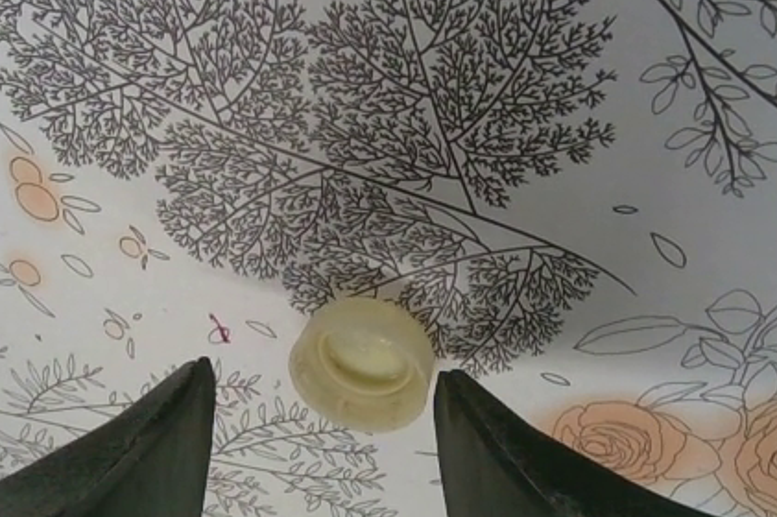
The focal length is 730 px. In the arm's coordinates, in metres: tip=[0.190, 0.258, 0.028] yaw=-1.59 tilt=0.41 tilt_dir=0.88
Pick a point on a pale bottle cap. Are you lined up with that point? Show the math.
Pale bottle cap: pixel (362, 366)
Where the gripper would land: (342, 344)
Gap right in the image ≈ 0.005 m
Gap up in the image ≈ -0.005 m
Image right, in the arm's axes = (cos(yaw), sin(yaw)) = (cos(-1.59), sin(-1.59)) = (-0.019, -1.000)
Image up, in the arm's axes = (-sin(yaw), cos(yaw)) = (1.000, -0.019)
Move = gap right · image right + gap up · image up = 0.005 · (-0.019, -1.000) + (-0.005) · (1.000, -0.019) = (-0.005, -0.005) m
New position = tip + move = (0.190, 0.258) + (-0.005, -0.005) = (0.185, 0.253) m
Distance to move = √((-0.005)² + (-0.005)²) = 0.007 m
Lined up (within 0.02 m)? 0.007 < 0.02, so yes
